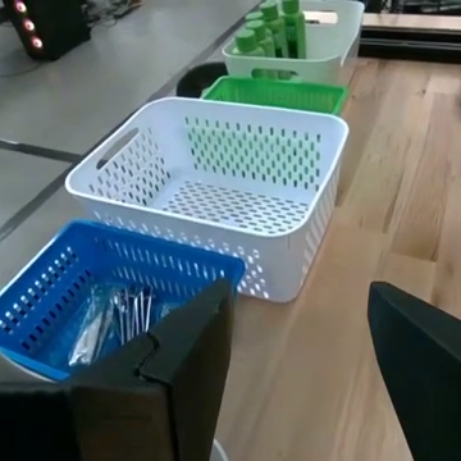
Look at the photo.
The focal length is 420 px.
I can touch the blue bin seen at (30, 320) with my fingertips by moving 7.1 inches to the left, 4.1 inches down and 6.3 inches forward.
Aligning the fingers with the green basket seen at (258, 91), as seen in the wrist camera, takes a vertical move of 1.8 inches up.
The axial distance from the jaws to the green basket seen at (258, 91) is 16.0 inches.
